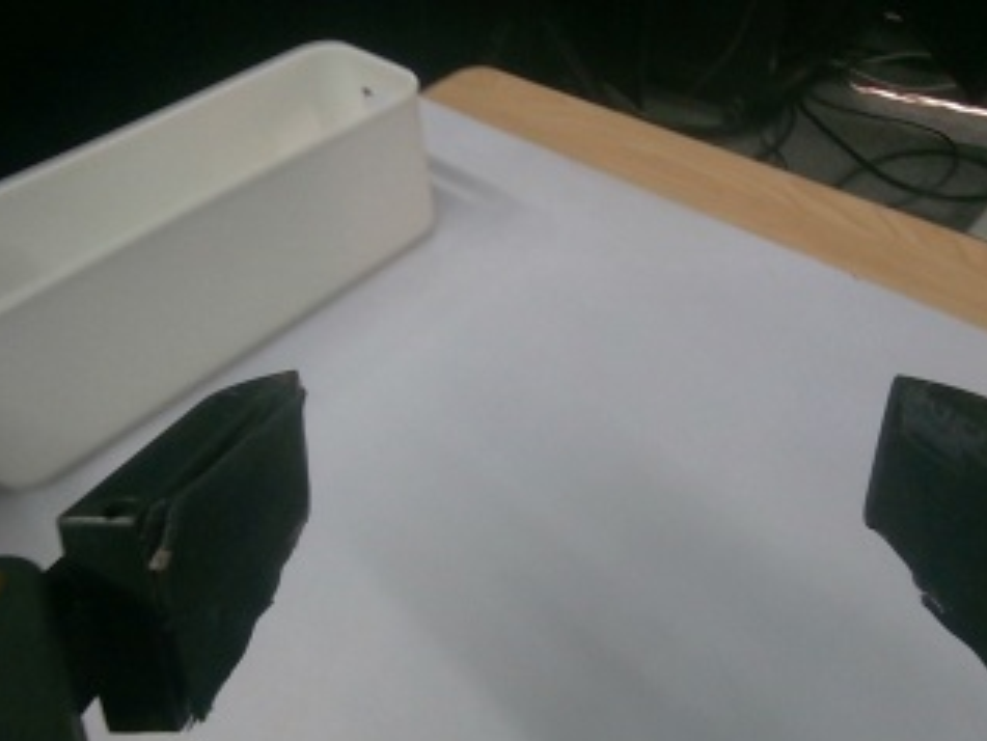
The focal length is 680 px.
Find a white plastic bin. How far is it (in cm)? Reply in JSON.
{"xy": [82, 287], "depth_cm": 27.8}
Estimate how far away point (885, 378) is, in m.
0.318
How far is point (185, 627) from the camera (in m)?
0.065
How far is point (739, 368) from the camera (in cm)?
33.0
